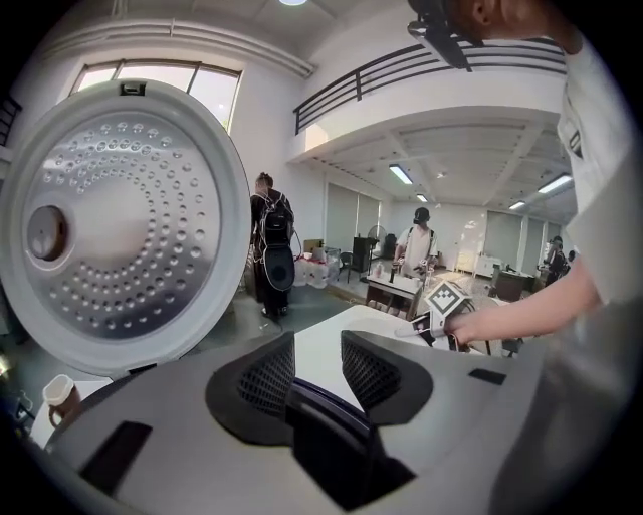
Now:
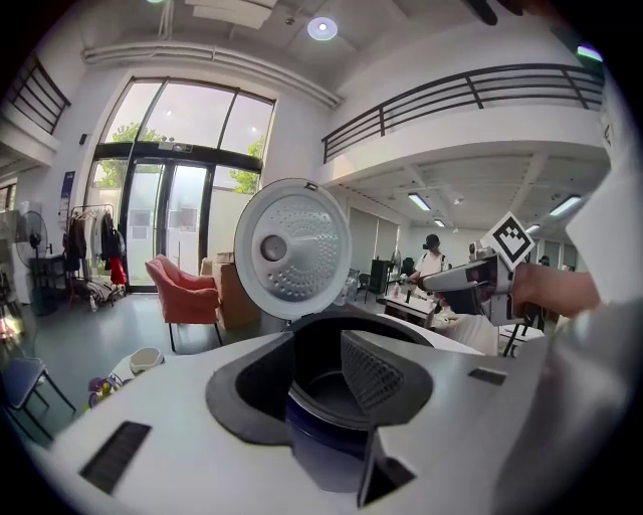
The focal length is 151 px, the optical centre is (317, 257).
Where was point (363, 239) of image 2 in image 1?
[343, 217]
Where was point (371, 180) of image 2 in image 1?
[348, 152]
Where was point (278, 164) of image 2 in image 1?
[243, 139]
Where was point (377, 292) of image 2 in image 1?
[359, 270]
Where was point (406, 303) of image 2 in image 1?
[390, 282]
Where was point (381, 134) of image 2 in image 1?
[357, 99]
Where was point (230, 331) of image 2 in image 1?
hidden
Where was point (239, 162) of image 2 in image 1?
hidden
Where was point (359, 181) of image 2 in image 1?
[335, 153]
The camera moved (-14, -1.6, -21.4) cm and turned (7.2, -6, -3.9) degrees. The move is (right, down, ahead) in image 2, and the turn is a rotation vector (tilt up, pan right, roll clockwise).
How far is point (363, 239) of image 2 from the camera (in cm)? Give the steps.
In image 1: (343, 217)
Lens distortion: small
With the camera's turn undone = (343, 217) rotated by (-7.2, 6, 3.9) degrees = (361, 238)
Shift in x = 361 - 363 = -2 px, too small to triangulate
Depth by eye ≈ 443.0 cm
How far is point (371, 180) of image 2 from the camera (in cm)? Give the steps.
In image 1: (348, 152)
Lens distortion: too large to triangulate
Depth by eye ≈ 295.6 cm
